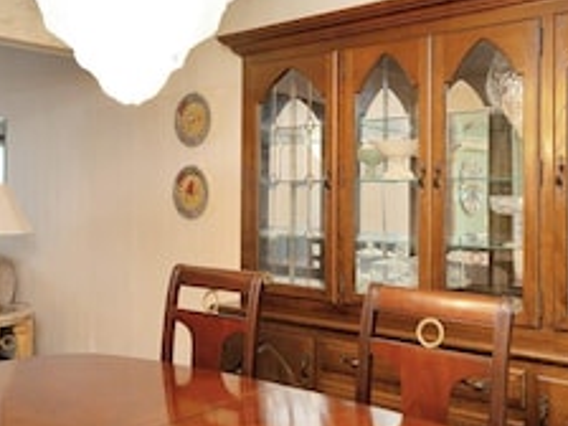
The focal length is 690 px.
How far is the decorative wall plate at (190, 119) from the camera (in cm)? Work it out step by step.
Edge pixels: (193, 92), (193, 147)
Actual size ≈ 27.2 cm
Size in the image = 147 − 92 = 55 px
Depth = focal length × actual size ÷ size in the image = 690 × 27.2 ÷ 55 = 341.2 cm
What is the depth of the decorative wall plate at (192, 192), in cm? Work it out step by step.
Edge pixels: (190, 165), (190, 219)
Actual size ≈ 26.4 cm
Size in the image = 219 − 165 = 54 px
Depth = focal length × actual size ÷ size in the image = 690 × 26.4 ÷ 54 = 337.3 cm
